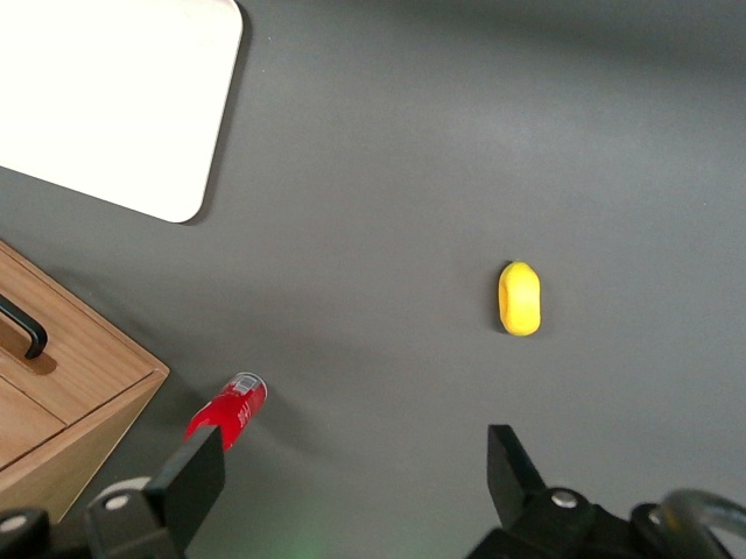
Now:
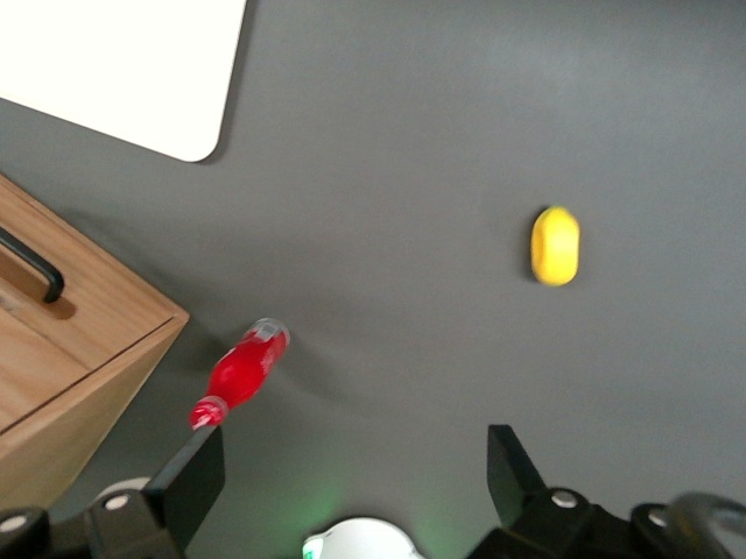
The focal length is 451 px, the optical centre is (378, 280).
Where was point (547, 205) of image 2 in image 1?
[510, 260]
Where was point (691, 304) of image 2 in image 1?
[654, 352]
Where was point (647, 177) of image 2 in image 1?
[601, 233]
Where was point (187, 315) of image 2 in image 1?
[167, 369]
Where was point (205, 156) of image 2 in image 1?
[189, 218]
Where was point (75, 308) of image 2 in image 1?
[55, 363]
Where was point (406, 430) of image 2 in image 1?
[384, 483]
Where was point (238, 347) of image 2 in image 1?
[215, 400]
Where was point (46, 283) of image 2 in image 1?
[28, 339]
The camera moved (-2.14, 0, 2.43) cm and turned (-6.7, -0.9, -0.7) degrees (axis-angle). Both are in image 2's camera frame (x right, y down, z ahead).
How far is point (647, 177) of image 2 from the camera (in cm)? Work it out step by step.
Same point in image 1: (601, 233)
Lens distortion: small
Corrected for the turn = (601, 233) rotated by (6.7, 0.9, 0.7) degrees = (615, 181)
Disparity in x = 615 - 647 = -32 px
Pixels from centre = 615 - 378 = 237 px
Depth = (focal length × move right - pixels from centre × move ahead) / disparity = (451 × (-2.14) - 237 × 2.43) / (-32) = (-965.14 - 575.91) / (-32) = -1541.05 / (-32) = 48.2 cm
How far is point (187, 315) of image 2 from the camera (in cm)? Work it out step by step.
Same point in image 1: (167, 369)
Lens distortion: small
Corrected for the turn = (167, 369) rotated by (6.7, 0.9, 0.7) degrees = (178, 312)
Disparity in x = 178 - 187 = -9 px, too small to triangulate
Depth ≈ 57.5 cm
